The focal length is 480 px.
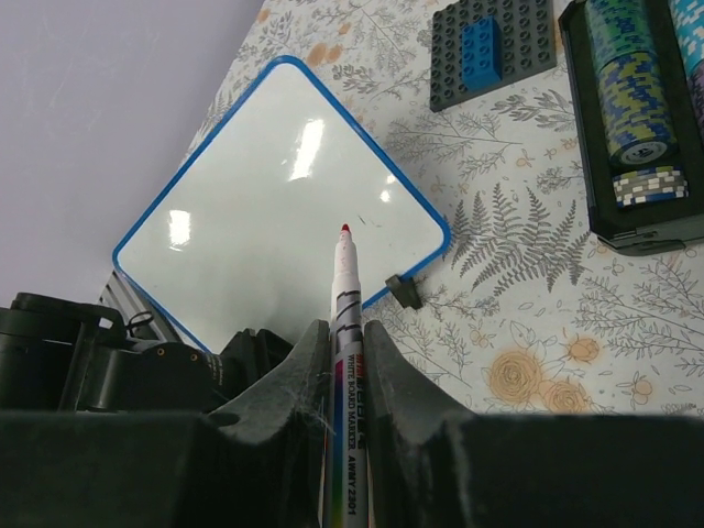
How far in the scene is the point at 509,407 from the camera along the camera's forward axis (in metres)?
0.369

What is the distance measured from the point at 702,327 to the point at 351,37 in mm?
539

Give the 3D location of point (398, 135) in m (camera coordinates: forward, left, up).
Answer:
(0.534, -0.052, 0.143)

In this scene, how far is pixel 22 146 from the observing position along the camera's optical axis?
757 millimetres

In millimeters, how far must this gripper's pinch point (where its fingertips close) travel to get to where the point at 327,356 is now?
30

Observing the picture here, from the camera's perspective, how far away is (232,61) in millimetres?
909

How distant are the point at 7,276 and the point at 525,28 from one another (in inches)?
34.87

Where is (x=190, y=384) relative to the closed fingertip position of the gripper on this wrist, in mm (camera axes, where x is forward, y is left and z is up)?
(158, 104, -58)

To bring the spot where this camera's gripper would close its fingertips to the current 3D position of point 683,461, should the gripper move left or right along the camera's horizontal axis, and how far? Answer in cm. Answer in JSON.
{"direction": "right", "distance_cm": 2.4}

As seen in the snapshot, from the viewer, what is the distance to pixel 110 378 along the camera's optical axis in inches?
11.15

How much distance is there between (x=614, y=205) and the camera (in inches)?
12.34

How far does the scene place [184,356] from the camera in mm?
308

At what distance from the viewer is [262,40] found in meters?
0.811

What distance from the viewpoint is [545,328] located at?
36.9 cm

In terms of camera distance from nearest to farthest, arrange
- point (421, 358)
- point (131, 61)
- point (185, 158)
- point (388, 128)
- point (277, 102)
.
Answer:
point (277, 102), point (421, 358), point (388, 128), point (131, 61), point (185, 158)

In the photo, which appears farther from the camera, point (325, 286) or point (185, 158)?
point (185, 158)

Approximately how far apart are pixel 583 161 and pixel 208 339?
1.318 ft

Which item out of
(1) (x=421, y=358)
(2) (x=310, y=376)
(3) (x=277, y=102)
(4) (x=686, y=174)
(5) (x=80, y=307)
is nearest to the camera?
(2) (x=310, y=376)

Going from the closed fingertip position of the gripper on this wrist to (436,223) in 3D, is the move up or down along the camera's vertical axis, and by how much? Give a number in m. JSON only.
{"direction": "up", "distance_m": 0.054}

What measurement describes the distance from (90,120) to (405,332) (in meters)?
0.680

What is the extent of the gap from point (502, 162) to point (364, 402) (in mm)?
372

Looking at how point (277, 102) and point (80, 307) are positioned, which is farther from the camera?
point (277, 102)

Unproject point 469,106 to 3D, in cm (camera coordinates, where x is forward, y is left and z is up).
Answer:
(48.1, -11.8, 15.9)

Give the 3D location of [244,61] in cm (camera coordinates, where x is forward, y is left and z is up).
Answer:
(83.4, 18.8, 35.6)

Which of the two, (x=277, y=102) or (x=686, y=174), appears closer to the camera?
(x=686, y=174)

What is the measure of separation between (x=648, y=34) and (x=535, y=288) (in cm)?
19.5

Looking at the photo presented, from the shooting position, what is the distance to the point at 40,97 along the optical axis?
29.40 inches
